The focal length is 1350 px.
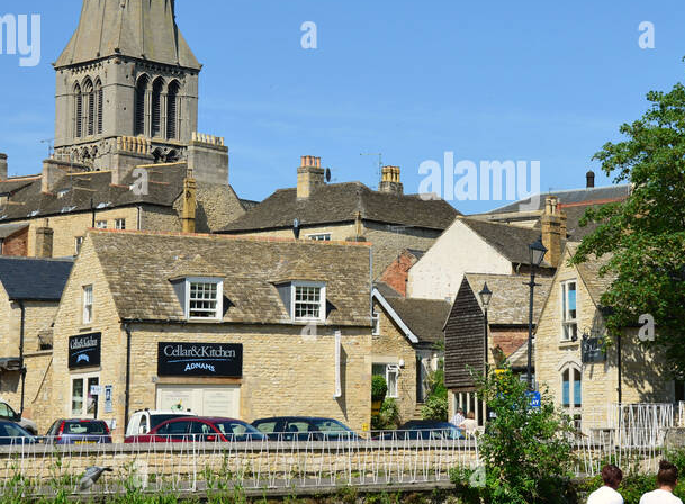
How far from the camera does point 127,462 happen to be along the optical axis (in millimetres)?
23664

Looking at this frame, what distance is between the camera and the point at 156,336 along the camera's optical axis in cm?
4414

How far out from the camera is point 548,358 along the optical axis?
164 ft

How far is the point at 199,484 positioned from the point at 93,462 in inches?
74.7

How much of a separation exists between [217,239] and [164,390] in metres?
7.00

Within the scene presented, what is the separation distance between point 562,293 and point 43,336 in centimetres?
1933

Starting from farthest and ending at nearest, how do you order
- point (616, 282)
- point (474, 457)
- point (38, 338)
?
point (38, 338) > point (616, 282) > point (474, 457)

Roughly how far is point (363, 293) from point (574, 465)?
73.5 ft

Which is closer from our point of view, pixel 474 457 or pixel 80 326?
pixel 474 457

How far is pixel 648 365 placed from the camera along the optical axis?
46.3 meters

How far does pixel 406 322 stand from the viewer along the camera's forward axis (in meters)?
61.8

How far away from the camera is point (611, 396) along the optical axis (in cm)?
4695

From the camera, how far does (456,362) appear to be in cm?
5737

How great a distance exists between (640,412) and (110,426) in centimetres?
1516

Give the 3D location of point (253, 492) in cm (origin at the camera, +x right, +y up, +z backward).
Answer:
(-155, -423, -2409)

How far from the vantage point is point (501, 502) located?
2556 centimetres

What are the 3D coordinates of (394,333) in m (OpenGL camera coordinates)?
(2.24, -3.52, -58.37)

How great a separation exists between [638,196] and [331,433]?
15788 millimetres

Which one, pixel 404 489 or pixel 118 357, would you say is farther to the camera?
pixel 118 357

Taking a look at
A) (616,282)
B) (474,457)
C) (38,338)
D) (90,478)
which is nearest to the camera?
(90,478)

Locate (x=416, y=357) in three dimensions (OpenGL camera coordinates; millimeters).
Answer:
(3220, -4554, -58444)

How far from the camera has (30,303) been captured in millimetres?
52545

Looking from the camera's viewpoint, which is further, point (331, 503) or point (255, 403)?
point (255, 403)
